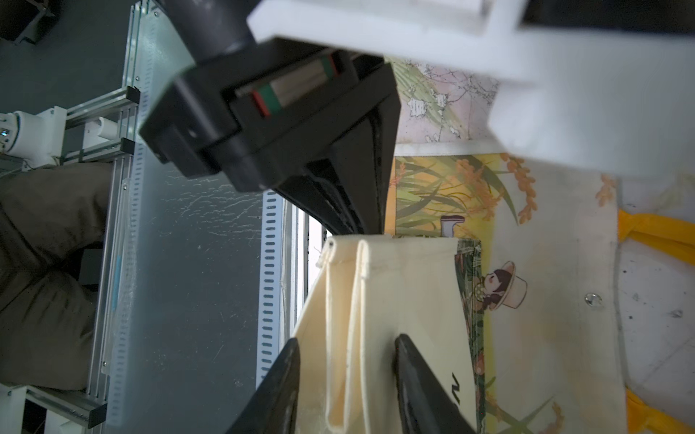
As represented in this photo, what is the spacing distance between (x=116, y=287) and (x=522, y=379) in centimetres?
73.8

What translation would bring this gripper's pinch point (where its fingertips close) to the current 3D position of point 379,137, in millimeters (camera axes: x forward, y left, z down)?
(5, -14, -79)

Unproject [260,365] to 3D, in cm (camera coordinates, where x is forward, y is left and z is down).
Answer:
(37.2, 12.9, 21.8)

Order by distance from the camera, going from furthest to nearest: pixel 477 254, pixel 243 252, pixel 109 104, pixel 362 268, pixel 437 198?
pixel 109 104
pixel 243 252
pixel 437 198
pixel 477 254
pixel 362 268

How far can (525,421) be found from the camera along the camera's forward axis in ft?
0.784

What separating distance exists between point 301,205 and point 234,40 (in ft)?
0.232

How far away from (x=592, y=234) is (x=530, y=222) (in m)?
0.049

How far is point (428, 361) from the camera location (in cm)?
12.2

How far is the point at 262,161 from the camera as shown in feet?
0.199

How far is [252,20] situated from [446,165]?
263 millimetres

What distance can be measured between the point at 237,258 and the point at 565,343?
1.429 feet

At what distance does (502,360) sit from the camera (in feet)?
0.832

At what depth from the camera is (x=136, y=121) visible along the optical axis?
1.888 ft

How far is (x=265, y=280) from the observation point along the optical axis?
1.266 ft

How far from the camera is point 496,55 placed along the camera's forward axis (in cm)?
4.2

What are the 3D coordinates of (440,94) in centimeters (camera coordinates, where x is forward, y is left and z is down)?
(31.8, -12.6, -14.4)

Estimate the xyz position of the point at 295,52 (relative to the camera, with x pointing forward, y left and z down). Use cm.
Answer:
(6.8, 1.4, -4.1)

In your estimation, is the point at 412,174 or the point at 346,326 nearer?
the point at 346,326

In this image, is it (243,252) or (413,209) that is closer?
(413,209)

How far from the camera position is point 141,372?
470mm

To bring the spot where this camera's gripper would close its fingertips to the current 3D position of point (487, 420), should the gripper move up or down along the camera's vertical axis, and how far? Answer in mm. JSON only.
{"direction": "down", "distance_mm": 148}

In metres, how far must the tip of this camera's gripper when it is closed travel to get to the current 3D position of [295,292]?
0.284

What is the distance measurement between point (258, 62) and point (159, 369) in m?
0.596

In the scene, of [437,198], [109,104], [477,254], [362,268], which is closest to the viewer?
[362,268]

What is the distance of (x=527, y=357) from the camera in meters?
0.246

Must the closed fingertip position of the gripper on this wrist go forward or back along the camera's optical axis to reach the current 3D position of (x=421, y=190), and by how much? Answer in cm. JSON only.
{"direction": "forward", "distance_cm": 20.1}

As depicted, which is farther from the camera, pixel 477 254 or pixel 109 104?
pixel 109 104
